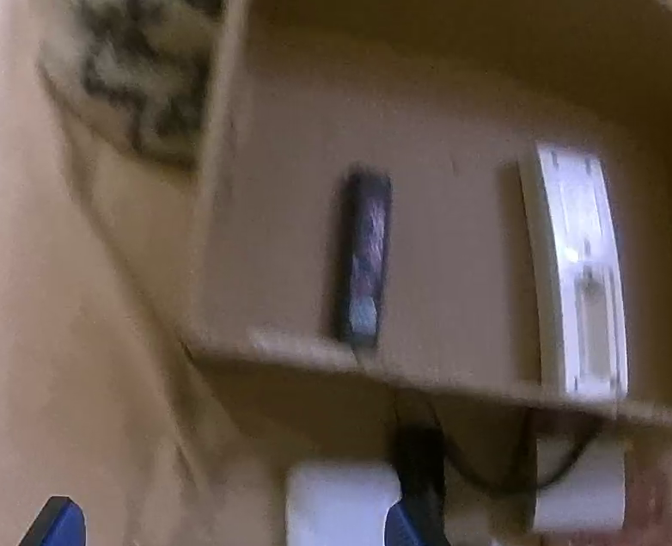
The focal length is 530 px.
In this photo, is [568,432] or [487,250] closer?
[568,432]

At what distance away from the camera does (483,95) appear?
0.273 metres

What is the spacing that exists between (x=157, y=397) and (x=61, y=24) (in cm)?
19.9

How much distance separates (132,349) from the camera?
0.633ft

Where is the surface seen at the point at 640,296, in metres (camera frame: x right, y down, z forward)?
(0.176, 0.006, 0.269)

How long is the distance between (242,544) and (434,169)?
0.188 meters

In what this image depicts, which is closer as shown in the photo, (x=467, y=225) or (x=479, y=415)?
(x=479, y=415)

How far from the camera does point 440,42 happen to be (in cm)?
26.0

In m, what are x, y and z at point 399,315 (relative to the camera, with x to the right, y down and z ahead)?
(0.028, 0.018, 0.229)

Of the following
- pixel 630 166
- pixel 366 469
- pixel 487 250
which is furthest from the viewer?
pixel 630 166

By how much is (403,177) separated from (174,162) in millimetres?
107

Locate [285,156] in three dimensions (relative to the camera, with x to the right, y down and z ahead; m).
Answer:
(-0.021, -0.053, 0.237)

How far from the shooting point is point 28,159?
223 mm

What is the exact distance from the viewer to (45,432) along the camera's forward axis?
169 millimetres

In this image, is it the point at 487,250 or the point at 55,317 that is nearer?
the point at 55,317

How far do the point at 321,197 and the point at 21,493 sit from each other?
17.5 cm

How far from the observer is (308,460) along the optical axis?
191 mm

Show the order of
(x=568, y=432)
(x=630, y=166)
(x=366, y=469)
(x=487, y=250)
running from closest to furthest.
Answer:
(x=366, y=469), (x=568, y=432), (x=487, y=250), (x=630, y=166)

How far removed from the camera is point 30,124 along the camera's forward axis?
0.232 m

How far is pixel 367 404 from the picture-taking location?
0.207m

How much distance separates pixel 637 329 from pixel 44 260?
0.301 meters

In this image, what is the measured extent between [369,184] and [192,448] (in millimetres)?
134

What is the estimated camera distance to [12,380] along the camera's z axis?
0.175 m
